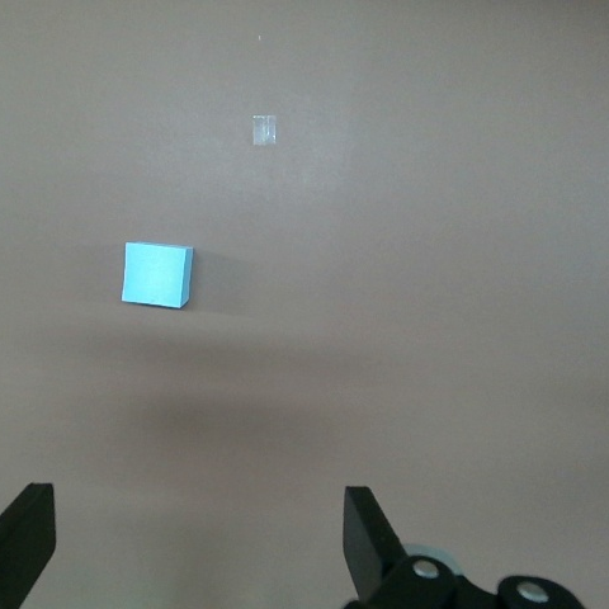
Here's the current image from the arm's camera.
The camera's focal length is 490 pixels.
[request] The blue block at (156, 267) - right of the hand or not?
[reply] no
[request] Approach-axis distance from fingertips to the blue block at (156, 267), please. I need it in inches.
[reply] approx. 14.2 inches
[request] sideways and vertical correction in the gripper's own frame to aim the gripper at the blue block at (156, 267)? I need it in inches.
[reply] left: 2.7 inches, then up: 3.0 inches
